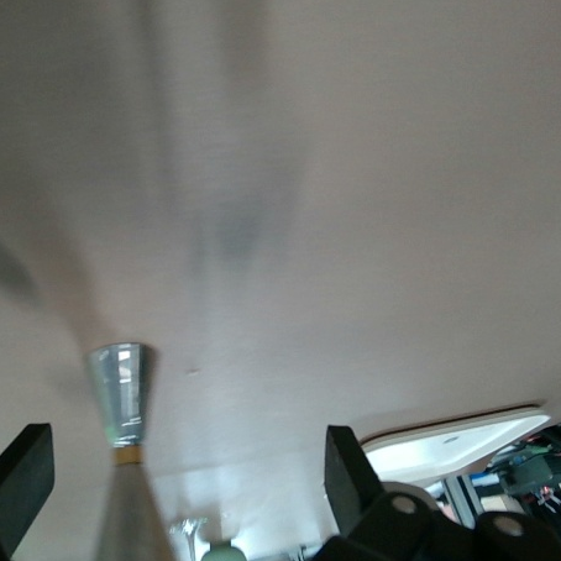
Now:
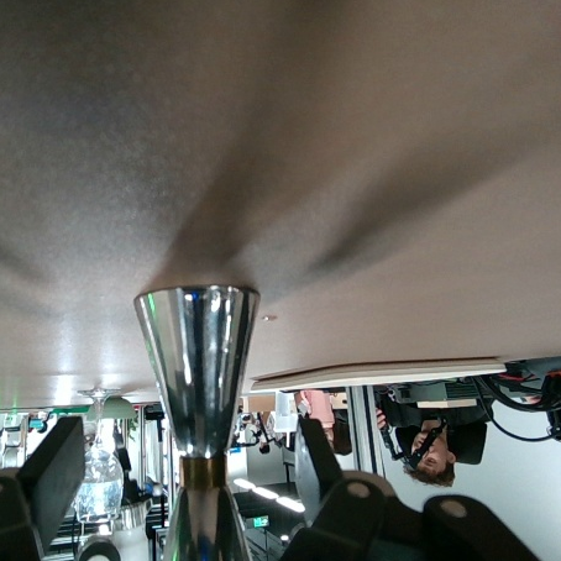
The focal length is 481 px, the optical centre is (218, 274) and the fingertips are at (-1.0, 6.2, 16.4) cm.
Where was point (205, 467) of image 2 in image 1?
[123, 455]
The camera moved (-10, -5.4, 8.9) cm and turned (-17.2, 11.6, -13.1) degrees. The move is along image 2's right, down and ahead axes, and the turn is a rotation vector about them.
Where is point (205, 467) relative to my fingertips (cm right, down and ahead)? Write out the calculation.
Match in image 1: (123, 455)
Lens distortion: small
Corrected for the turn = (123, 455) rotated by (17.2, -11.6, 13.1) degrees = (2, 273)
Shift in x = 2 − 205 = -203 px
Pixels from centre = 2 − 218 = -216 px
Depth = (focal length × move right − pixels from centre × move ahead) / shift = (481 × (-10) − (-216) × 8.9) / (-203) = (-4810 − (-1922.4)) / (-203) = -2887.6 / (-203) = 14.2 cm
Right of the camera = (x − centre x) × depth / focal length = (205 − 218) × 14.2 / 481 = -0.4 cm
Down from the camera = (y − centre y) × depth / focal length = (467 − 274) × 14.2 / 481 = 5.7 cm
Offset = (right, down, depth) − fingertips = (-0.4, 5.7, 14.2) − (-1.0, 6.2, 16.4) = (0.6, -0.5, -2.2) cm
Would closing now pinch that exact spot? yes
